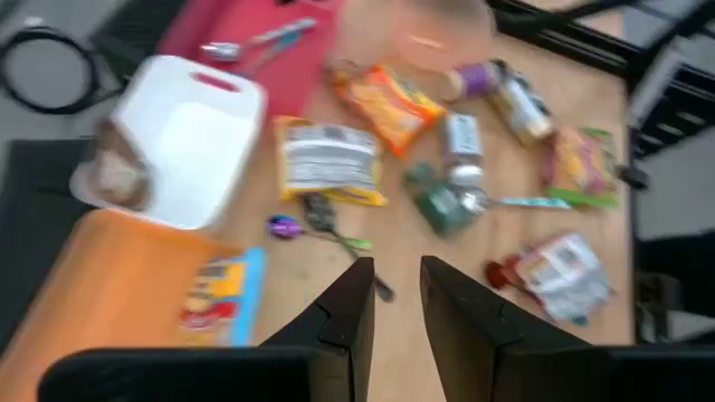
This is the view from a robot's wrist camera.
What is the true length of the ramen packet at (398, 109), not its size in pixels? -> 14.7 centimeters
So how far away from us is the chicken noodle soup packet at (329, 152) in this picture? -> 45.7 centimeters
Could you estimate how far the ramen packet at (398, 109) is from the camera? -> 52.1 centimeters
